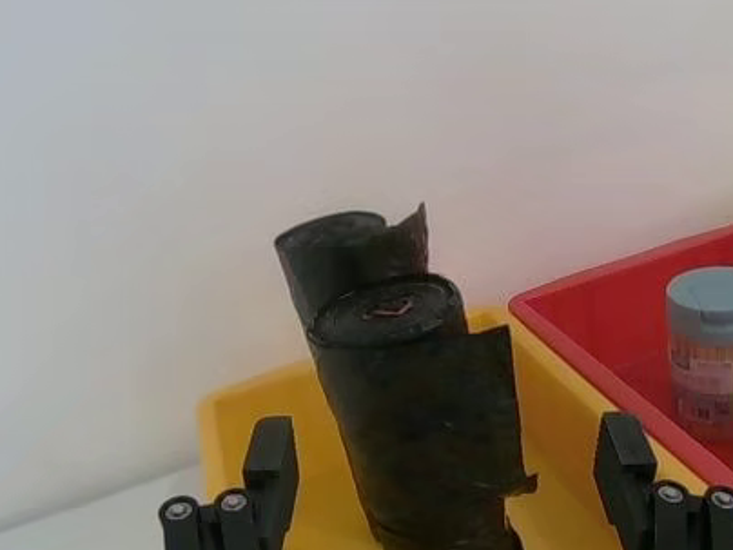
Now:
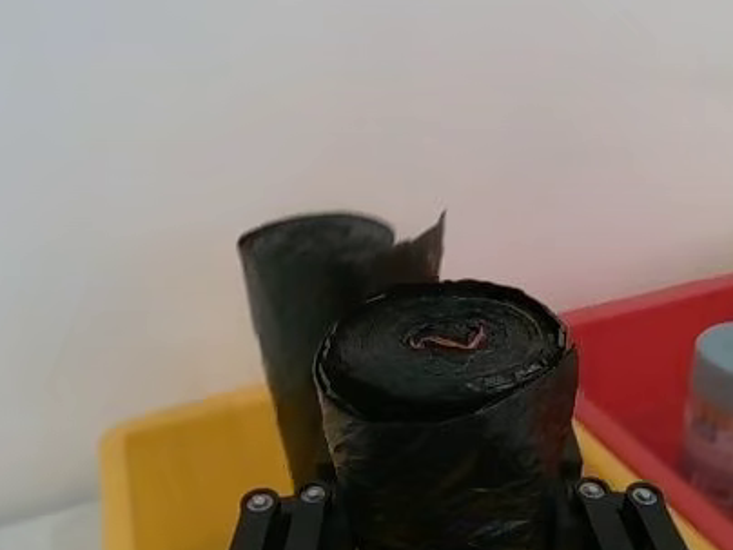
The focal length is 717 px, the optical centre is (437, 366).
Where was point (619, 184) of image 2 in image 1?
[604, 163]
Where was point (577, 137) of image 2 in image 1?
[559, 129]
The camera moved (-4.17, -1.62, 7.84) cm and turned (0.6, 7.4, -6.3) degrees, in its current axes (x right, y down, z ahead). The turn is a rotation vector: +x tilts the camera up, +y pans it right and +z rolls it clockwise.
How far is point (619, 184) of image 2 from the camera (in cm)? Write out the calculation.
In image 1: (604, 163)
Lens distortion: small
Corrected for the turn = (604, 163) rotated by (-0.6, -7.4, 6.3) degrees = (529, 190)
Shift in x = 529 - 619 = -90 px
Pixels from centre = 529 - 437 = 92 px
Depth = (focal length * move right - pixels from centre * move ahead) / shift = (717 * (-4.17) - 92 * 7.84) / (-90) = (-2989.89 - 721.28) / (-90) = -3711.17 / (-90) = 41.2 cm
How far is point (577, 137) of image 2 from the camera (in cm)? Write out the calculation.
In image 1: (559, 129)
Lens distortion: small
Corrected for the turn = (559, 129) rotated by (-0.6, -7.4, 6.3) degrees = (489, 150)
Shift in x = 489 - 577 = -88 px
Pixels from centre = 489 - 437 = 52 px
Depth = (focal length * move right - pixels from centre * move ahead) / shift = (717 * (-4.17) - 52 * 7.84) / (-88) = (-2989.89 - 407.68) / (-88) = -3397.57 / (-88) = 38.6 cm
